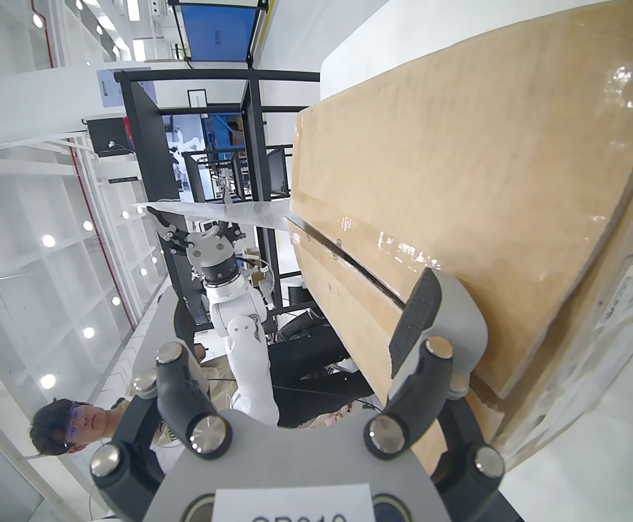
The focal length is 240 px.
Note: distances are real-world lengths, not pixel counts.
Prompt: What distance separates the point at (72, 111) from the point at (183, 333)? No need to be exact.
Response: About 420cm

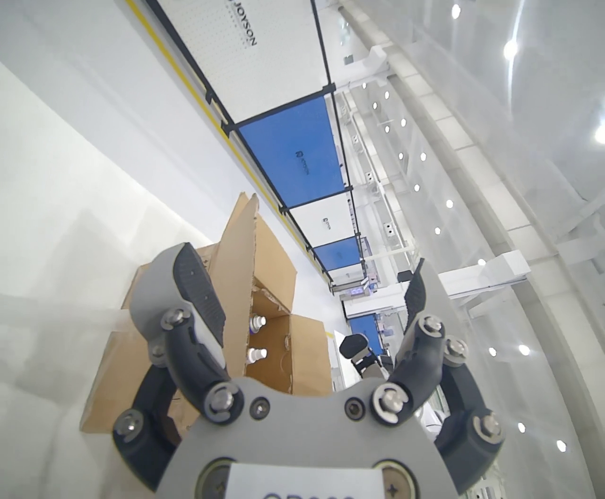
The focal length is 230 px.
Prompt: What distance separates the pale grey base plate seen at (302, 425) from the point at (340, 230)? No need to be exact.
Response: About 430cm

